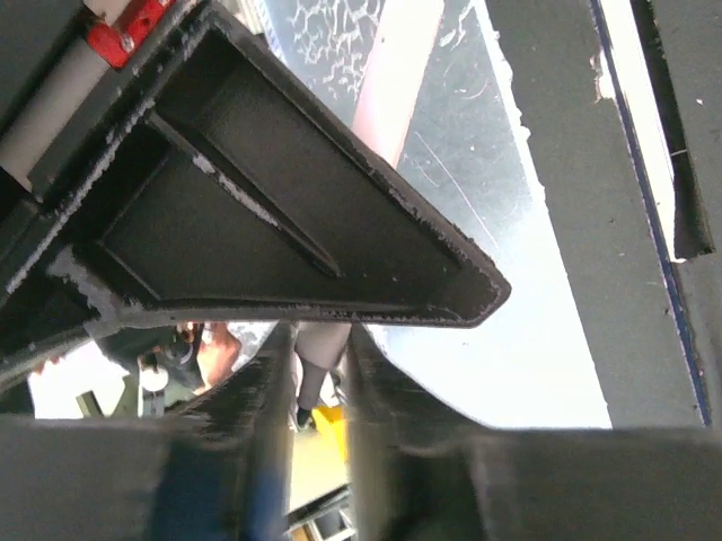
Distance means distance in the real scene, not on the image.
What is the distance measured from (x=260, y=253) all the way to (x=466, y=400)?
39.0 centimetres

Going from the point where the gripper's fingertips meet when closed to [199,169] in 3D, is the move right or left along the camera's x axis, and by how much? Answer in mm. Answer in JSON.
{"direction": "left", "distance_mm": 23}

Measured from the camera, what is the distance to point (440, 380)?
0.497m

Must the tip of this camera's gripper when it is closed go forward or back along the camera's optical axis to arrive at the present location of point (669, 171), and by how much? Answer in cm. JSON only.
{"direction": "forward", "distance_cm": 5.2}

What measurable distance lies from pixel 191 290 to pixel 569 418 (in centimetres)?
28.8

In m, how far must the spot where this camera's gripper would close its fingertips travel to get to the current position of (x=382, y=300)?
0.044

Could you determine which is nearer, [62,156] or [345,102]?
[62,156]

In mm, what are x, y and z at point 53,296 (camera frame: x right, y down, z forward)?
(-71, 6, 106)

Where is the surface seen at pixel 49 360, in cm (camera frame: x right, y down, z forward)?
(-6.9, 2.0, 10.2)

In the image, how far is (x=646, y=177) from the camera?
0.690ft

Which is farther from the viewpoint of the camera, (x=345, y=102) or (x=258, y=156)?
(x=345, y=102)

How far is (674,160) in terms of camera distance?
0.197 meters

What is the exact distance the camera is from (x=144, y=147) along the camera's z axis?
0.095m

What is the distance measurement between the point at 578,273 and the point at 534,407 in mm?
133

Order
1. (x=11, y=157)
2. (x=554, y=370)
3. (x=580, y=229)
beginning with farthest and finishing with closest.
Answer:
(x=554, y=370)
(x=580, y=229)
(x=11, y=157)

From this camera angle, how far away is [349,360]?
11.0 cm

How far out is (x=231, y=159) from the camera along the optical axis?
10.3cm

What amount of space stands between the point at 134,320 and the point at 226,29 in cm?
6.2

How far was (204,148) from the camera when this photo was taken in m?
0.097

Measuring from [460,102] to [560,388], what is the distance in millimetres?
191

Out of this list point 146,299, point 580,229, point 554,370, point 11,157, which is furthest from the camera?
point 554,370

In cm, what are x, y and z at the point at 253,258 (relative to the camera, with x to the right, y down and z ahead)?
(-2.4, -0.3, 10.8)

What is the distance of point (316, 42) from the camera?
0.445 metres

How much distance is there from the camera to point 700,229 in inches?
7.83

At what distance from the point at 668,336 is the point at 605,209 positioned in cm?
6.4

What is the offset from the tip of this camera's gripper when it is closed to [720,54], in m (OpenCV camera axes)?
(0.132, -0.089, 0.021)
